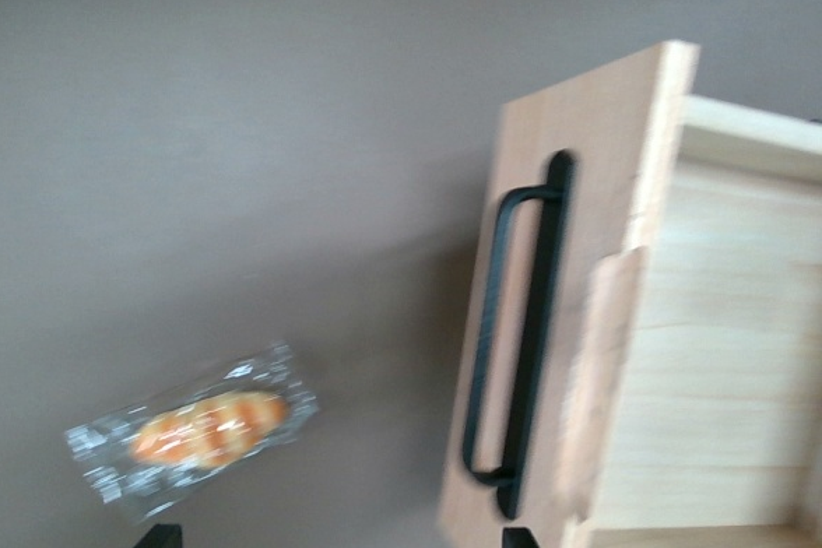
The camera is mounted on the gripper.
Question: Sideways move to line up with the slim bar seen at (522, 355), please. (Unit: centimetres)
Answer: It's 9 centimetres right.

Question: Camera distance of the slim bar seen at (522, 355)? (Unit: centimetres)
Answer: Roughly 29 centimetres.

